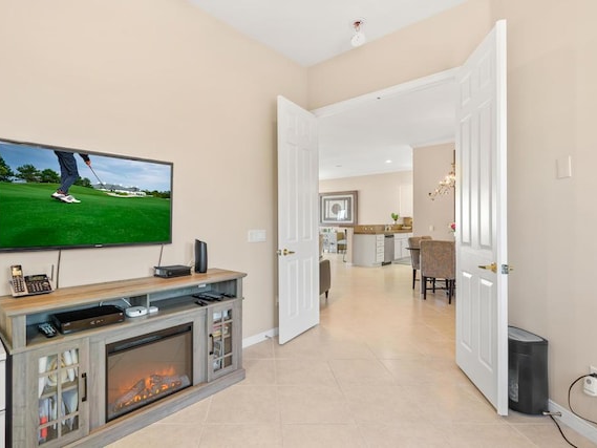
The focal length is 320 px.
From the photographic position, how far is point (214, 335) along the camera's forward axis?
2.31 meters

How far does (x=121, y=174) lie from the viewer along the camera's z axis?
2.19m

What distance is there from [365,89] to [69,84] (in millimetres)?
2521

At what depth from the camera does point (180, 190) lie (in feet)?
8.43

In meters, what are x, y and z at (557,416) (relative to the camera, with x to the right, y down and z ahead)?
(1.59, 1.17, 1.92)

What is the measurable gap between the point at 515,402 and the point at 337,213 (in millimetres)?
9577

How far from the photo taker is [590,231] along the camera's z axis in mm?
1773

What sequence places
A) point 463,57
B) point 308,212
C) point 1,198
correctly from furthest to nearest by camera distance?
point 308,212 > point 463,57 > point 1,198

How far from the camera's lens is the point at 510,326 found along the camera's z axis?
2.27m

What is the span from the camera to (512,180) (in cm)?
225

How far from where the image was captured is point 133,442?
1.74 m

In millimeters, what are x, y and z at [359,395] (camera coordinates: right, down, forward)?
(431, 1208, 2228)

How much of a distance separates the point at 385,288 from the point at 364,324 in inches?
84.4

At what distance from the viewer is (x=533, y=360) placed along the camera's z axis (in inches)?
77.4

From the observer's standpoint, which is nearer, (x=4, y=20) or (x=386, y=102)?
(x=4, y=20)

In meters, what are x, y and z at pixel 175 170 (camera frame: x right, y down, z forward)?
(-0.98, -0.43, 2.53)

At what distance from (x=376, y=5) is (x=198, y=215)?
2308 mm

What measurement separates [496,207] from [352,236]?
6.51 meters

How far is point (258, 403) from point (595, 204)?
7.73 feet

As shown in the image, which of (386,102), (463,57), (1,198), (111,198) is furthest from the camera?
(386,102)

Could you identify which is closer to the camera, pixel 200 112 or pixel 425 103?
pixel 200 112

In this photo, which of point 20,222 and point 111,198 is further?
point 111,198

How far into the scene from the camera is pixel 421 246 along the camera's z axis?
4.83m
